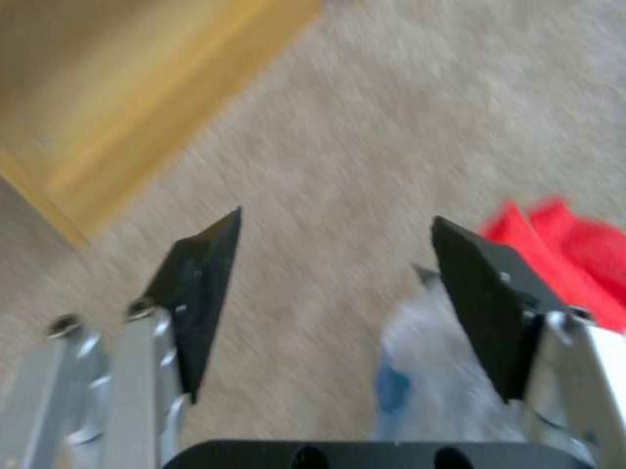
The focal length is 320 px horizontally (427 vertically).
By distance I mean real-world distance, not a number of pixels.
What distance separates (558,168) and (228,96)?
0.648 meters

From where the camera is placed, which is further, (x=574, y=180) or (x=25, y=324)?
(x=574, y=180)

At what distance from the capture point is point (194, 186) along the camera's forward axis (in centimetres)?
56.7

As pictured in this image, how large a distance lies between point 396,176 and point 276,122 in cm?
24.7

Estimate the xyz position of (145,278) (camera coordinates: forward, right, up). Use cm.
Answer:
(49.2, -26.0, -4.9)

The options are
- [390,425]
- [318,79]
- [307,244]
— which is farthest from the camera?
[318,79]

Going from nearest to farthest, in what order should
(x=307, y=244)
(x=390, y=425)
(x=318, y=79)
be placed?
(x=390, y=425) → (x=307, y=244) → (x=318, y=79)

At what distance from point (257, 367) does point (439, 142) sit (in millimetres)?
459

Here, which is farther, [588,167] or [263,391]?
[588,167]

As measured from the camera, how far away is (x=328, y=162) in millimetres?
591

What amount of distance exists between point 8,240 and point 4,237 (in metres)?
0.011

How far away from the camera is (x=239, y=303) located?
0.481 meters

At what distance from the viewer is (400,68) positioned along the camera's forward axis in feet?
2.307

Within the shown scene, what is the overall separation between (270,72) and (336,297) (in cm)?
41.8

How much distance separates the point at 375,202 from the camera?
55.7 cm

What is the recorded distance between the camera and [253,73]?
0.659 meters

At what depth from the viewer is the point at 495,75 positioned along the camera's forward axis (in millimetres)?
695

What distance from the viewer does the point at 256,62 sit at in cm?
64.1

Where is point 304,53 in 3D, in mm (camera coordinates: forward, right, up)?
(720, -14, 315)

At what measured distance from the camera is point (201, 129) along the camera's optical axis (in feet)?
2.026

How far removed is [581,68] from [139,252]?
96.8 cm

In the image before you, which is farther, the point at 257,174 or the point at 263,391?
the point at 257,174

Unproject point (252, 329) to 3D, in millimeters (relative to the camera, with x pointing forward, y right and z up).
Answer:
(466, -87, -103)
